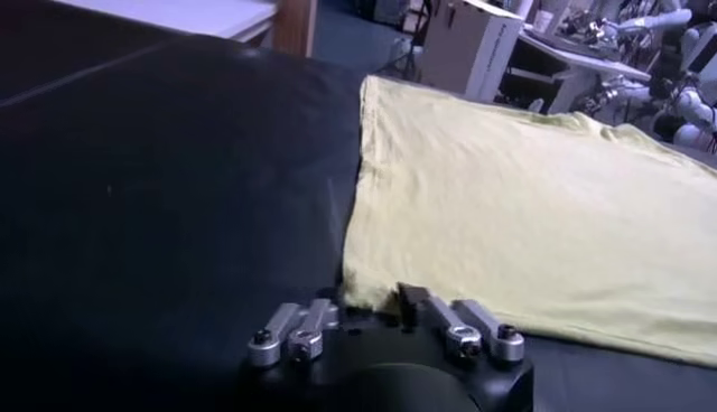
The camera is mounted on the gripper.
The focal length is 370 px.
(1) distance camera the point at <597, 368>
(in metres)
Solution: approx. 0.231 m
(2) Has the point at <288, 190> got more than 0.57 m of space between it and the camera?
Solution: no
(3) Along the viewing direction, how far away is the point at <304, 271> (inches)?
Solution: approx. 9.7 in
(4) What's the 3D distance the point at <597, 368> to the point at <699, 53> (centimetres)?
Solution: approx. 221.7 cm
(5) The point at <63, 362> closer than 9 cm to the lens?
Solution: no
